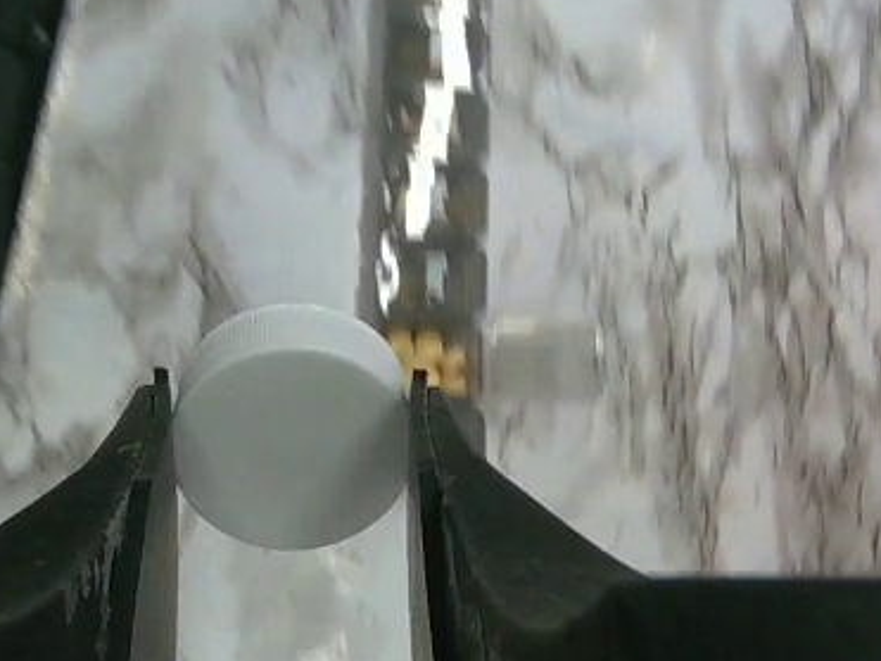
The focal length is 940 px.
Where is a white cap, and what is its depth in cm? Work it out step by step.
Location: (290, 422)
Endpoints: (289, 305), (289, 548)
Size in pixels = 548 - 305 = 243 px
Actual size ≈ 3.9 cm
Depth = focal length * actual size / size in pixels = 940 * 3.9 / 243 = 15.1 cm
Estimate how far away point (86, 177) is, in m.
0.341
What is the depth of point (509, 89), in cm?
37.0
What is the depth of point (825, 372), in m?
0.370
